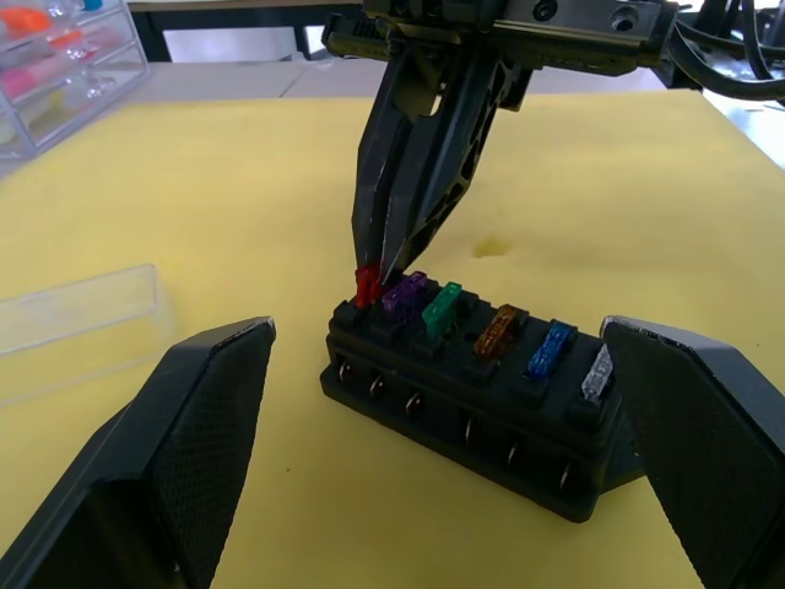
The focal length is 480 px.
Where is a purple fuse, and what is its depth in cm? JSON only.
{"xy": [405, 301], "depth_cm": 15.7}
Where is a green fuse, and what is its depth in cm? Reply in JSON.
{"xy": [439, 313], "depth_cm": 15.1}
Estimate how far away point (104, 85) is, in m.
0.525
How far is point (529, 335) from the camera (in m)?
0.152
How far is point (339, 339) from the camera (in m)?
0.162
